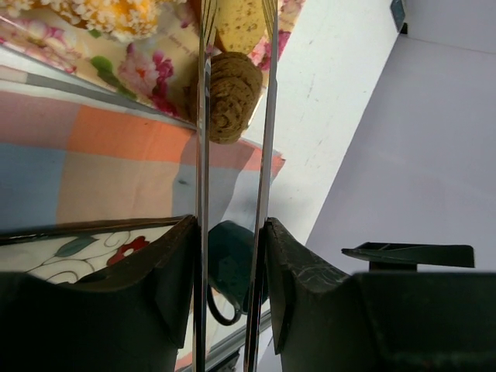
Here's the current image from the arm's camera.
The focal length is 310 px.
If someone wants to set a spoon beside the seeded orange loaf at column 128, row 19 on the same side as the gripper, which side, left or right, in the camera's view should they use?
Right
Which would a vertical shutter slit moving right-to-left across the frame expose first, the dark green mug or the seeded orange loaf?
The dark green mug
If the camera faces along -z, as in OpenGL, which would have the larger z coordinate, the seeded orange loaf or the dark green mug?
The seeded orange loaf
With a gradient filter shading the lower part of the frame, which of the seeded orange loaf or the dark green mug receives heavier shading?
The dark green mug
